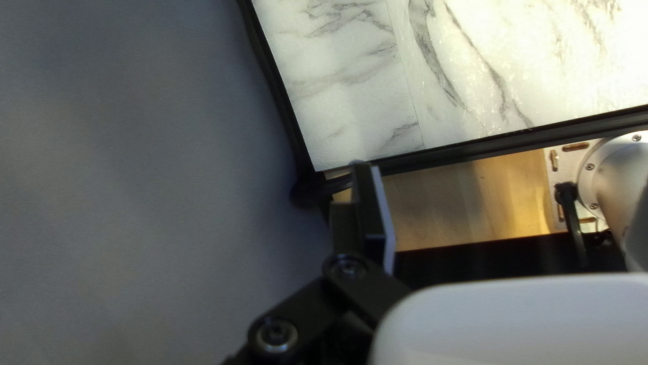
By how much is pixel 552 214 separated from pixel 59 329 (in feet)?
1.84

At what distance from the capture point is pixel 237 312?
0.48m

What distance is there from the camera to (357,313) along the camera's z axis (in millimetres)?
94

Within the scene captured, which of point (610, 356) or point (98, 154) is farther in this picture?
point (98, 154)

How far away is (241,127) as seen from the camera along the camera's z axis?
21.23 inches

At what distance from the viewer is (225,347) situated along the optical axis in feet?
1.47

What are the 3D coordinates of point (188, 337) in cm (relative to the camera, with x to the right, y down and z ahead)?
(-12.2, 13.9, 40.4)

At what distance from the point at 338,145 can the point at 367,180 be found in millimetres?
495

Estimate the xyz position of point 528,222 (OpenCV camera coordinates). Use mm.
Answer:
(273, 53, 611)

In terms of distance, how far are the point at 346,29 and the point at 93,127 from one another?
31.7 centimetres

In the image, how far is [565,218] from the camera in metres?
0.59

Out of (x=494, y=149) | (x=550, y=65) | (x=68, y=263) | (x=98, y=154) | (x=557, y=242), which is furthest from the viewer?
(x=557, y=242)

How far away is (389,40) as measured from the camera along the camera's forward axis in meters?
0.54

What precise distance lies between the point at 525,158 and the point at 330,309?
0.54 m

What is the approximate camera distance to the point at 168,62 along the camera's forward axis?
43.7cm

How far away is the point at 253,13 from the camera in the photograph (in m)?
0.56

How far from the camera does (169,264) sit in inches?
15.71

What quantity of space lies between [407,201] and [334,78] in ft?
0.67

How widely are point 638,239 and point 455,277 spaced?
51.7cm

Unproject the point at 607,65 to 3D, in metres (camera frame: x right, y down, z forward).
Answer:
(0.305, -0.125, 0.495)

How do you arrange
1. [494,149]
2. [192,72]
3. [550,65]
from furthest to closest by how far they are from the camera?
[494,149] → [550,65] → [192,72]

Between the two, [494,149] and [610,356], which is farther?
[494,149]

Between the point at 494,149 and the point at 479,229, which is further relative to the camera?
the point at 479,229
